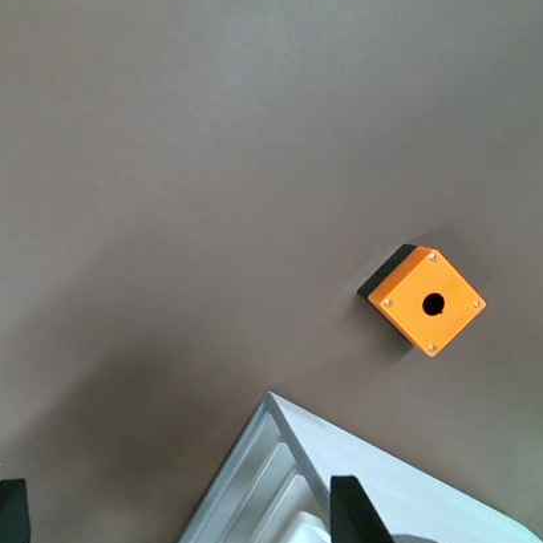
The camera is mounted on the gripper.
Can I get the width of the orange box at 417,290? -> 9.4 cm.
